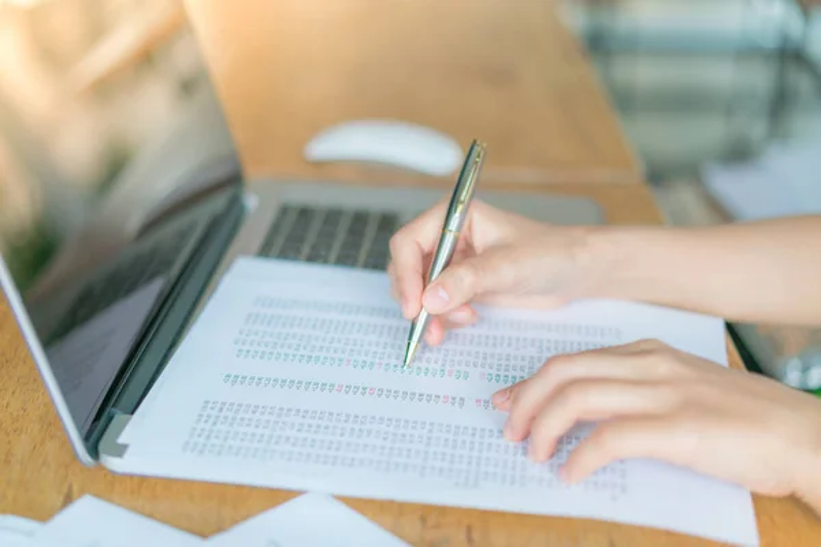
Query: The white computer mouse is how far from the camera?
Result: about 92.4 cm
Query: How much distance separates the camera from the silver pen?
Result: about 71.7 cm
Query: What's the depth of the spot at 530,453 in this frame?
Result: about 63.4 cm
